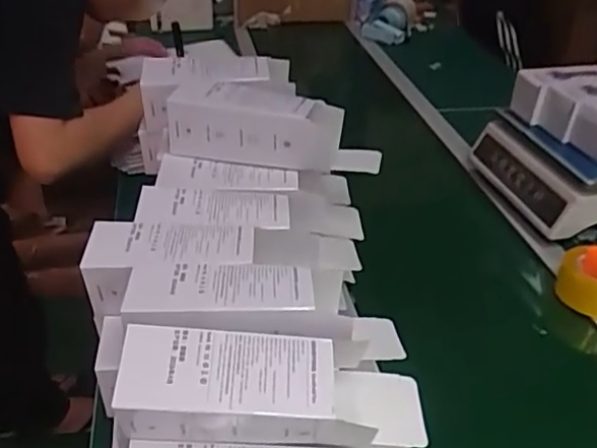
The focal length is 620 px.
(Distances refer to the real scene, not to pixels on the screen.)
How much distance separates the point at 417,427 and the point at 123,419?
0.234m

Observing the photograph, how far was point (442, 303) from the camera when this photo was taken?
46.86 inches

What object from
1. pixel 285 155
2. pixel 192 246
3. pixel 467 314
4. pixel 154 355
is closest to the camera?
pixel 154 355

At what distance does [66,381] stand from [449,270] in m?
1.009

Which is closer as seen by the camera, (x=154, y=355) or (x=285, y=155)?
(x=154, y=355)

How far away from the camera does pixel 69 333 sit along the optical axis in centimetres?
148.7

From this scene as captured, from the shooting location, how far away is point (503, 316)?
1.106m

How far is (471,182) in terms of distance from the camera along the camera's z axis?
1.187 metres

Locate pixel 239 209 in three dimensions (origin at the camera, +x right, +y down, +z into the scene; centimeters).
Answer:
(-6.3, -1.5, 65.6)

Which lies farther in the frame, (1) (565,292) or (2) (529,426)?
(2) (529,426)

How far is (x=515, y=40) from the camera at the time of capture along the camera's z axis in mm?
1968

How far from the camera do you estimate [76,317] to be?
1.461 meters

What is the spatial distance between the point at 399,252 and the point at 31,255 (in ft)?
3.918

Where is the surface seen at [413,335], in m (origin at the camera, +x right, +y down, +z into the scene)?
(0.217, 0.213, 1.194)

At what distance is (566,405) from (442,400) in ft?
0.654

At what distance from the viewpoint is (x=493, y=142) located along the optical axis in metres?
1.135

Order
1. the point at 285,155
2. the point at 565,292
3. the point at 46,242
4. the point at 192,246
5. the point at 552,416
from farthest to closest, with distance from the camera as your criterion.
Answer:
the point at 46,242
the point at 552,416
the point at 565,292
the point at 285,155
the point at 192,246

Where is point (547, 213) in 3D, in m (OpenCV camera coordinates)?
(0.377, -0.013, 0.991)

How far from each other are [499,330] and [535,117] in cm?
36.1

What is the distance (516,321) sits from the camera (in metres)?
1.084

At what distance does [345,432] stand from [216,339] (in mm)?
122

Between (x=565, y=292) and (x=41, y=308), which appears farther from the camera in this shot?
(x=41, y=308)

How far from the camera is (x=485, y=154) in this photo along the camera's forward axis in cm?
114.2
